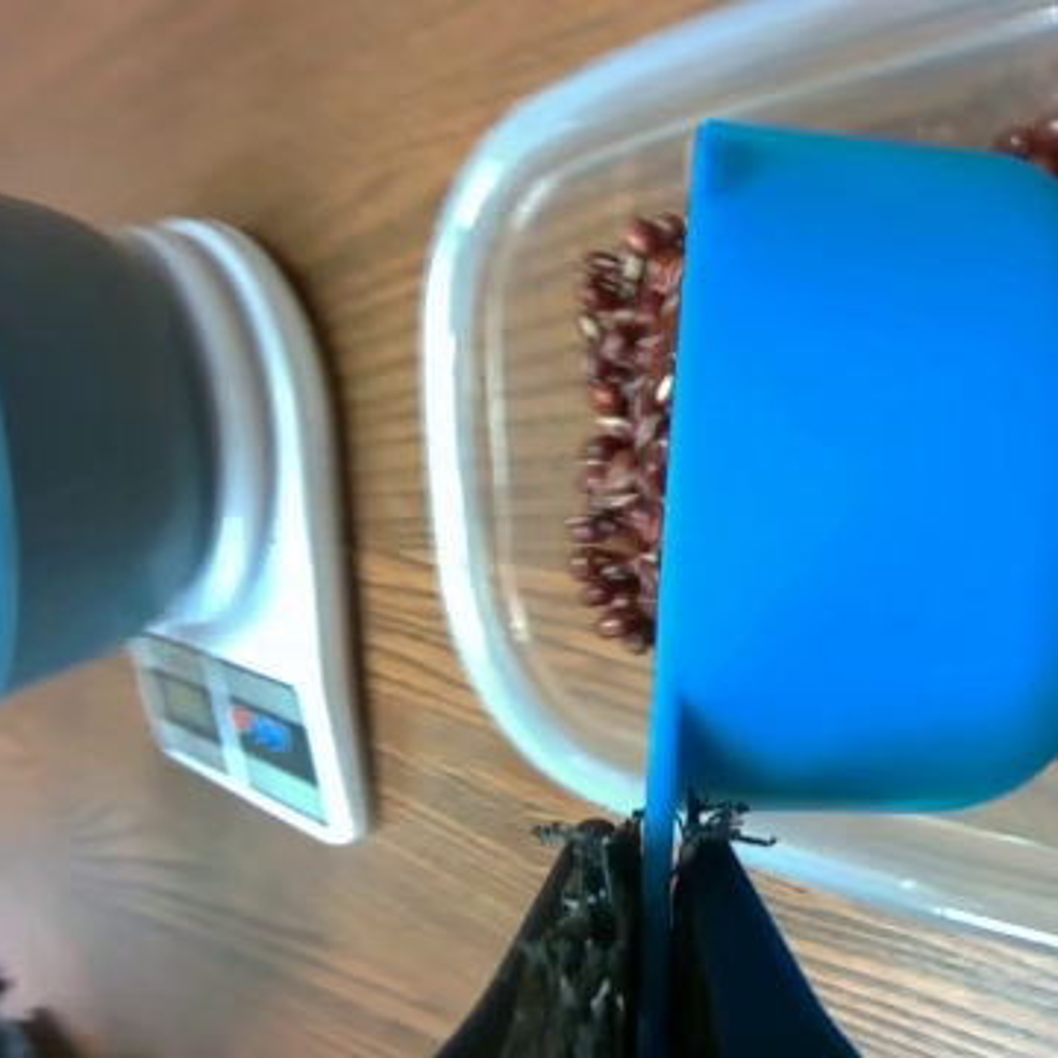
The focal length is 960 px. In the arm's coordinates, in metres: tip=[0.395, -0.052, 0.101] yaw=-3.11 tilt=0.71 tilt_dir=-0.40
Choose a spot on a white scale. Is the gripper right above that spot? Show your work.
White scale: at (242, 659)
Where the gripper would land: (1034, 637)
Offset right in the image ≈ -0.277 m
Offset up in the image ≈ -0.054 m
Image right, in the arm's axes = (cos(yaw), sin(yaw)) = (cos(-3.11), sin(-3.11)) = (-1.000, -0.032)
Image up, in the arm's axes = (-sin(yaw), cos(yaw)) = (0.032, -1.000)
Move = offset right × image right + offset up × image up = -0.277 × (-1.000, -0.032) + (-0.054) × (0.032, -1.000) = (0.275, 0.063) m
Goal = tip + move = (0.395, -0.052) + (0.275, 0.063) = (0.670, 0.011) m
Length of the move = √(0.275² + 0.063²) = 0.282 m
Lined up (within 0.02 m)? 0.282 ≥ 0.02, so no
